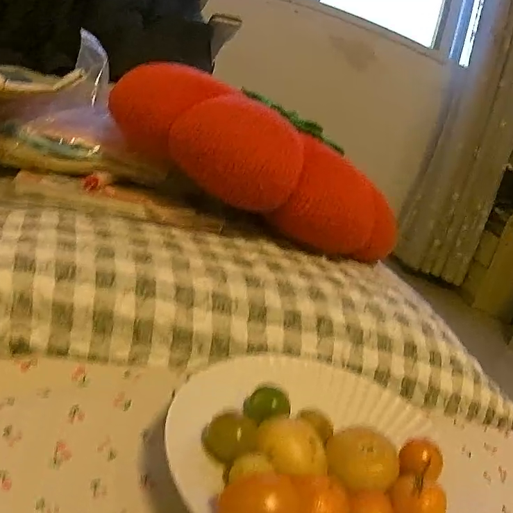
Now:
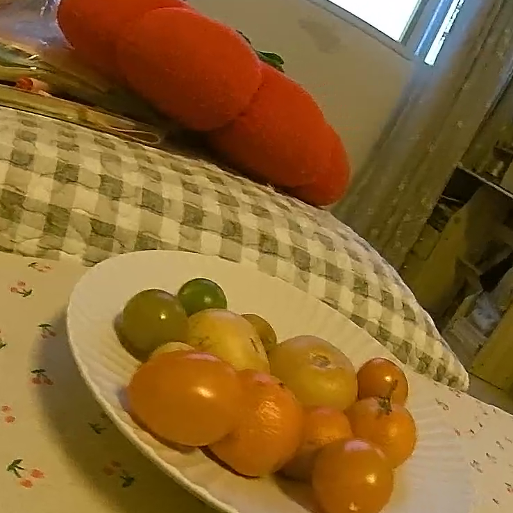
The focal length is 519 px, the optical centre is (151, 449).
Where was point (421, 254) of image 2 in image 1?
[483, 262]
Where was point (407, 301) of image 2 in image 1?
[455, 354]
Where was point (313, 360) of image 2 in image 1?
[360, 450]
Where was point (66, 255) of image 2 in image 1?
[153, 361]
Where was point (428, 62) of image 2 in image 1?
[462, 64]
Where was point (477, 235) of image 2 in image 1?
out of view
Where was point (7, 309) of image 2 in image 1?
[113, 422]
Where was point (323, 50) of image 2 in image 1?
[360, 67]
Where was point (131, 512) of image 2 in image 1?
out of view
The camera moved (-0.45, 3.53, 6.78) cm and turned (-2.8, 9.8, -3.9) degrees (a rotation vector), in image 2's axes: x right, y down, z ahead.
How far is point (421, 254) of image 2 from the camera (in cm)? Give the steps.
Match in image 1: (483, 262)
Lens distortion: too large to triangulate
Depth ≈ 201.1 cm
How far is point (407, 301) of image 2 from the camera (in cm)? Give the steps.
Match in image 1: (455, 354)
Lens distortion: too large to triangulate
Depth ≈ 40.4 cm
